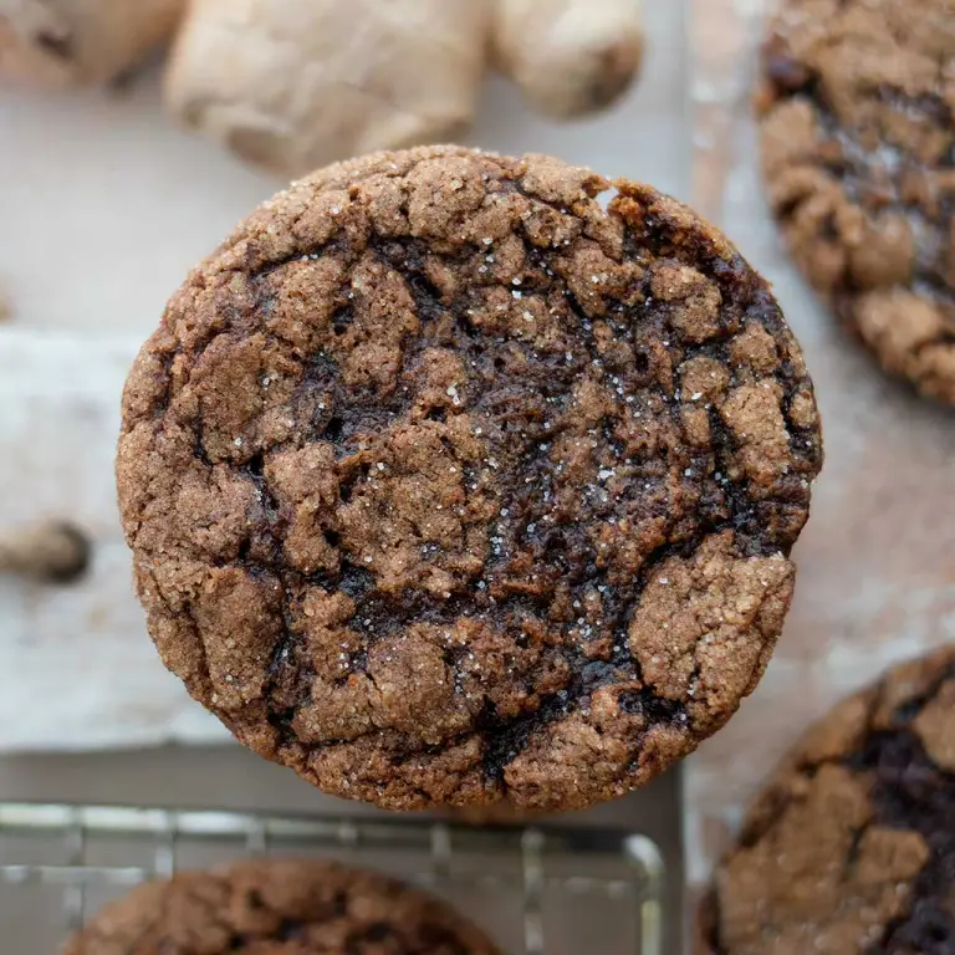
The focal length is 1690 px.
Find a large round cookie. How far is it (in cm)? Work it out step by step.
Position in the image: (466, 481)
Edges: (118, 481), (815, 471)
Size in the image = √((815 - 118)² + (481 - 471)²) = 697 px
Actual size ≈ 8.5 cm
Distance = focal length × actual size / size in the image = 1690 × 8.5 / 697 = 20.6 cm
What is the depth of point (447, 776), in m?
0.208
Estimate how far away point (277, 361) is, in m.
0.204
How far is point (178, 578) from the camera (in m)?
0.205
